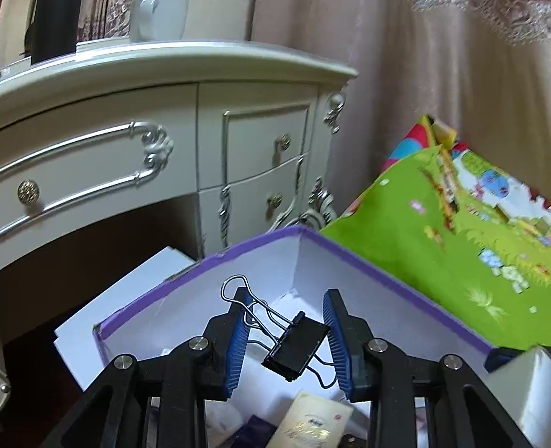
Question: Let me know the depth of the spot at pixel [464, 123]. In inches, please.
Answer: 22.3 in

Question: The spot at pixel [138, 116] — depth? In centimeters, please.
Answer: 24.6 cm

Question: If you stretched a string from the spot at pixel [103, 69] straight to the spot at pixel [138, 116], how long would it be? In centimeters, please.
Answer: 8.0 cm

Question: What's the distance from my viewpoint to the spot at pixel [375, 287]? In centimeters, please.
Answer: 24.3 cm

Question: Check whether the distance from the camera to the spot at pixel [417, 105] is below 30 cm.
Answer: nope

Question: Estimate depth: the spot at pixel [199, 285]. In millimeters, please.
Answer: 234 mm

